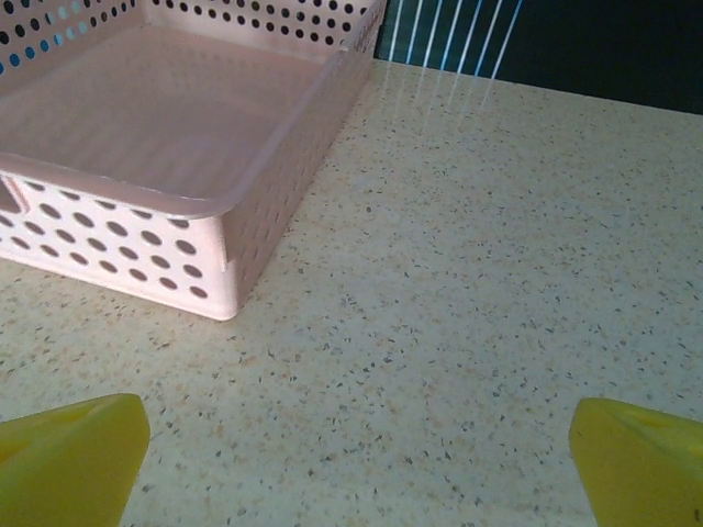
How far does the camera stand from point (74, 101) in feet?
1.006

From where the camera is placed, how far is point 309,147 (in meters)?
0.241

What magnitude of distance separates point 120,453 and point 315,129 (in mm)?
194

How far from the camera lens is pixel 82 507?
74 mm

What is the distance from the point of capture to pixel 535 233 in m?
0.285

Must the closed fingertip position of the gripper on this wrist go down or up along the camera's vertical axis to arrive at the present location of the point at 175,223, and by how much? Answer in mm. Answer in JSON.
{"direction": "up", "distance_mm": 48}

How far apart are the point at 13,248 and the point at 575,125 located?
440 mm

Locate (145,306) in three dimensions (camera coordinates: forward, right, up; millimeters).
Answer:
(208, -101, -21)

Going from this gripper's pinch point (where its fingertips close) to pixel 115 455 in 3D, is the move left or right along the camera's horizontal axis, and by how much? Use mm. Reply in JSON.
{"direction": "left", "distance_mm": 48}

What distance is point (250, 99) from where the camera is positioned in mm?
340

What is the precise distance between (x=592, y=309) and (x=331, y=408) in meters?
0.164

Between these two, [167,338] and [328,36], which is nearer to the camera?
[167,338]

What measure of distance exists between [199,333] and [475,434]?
13.4cm

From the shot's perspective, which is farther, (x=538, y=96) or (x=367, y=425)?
(x=538, y=96)

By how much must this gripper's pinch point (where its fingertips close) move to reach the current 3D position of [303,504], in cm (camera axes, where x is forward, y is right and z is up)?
(6.6, -1.9, -5.6)

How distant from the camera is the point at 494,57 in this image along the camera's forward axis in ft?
1.426

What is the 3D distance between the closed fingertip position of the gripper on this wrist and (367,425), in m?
0.097

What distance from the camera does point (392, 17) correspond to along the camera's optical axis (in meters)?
0.418

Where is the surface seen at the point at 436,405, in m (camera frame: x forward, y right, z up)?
(0.193, 0.039, -0.065)

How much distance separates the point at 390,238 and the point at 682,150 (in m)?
0.327

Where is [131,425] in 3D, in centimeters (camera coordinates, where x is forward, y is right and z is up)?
(8.8, -4.6, -3.4)

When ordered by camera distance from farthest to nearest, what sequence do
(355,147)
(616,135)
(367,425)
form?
(616,135) > (355,147) > (367,425)

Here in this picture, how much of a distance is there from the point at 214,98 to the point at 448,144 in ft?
0.623

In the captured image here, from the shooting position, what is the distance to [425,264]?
0.253m

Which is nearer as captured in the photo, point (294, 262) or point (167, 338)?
point (167, 338)

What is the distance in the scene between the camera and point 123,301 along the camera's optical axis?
0.684ft

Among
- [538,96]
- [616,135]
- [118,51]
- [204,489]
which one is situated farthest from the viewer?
[538,96]
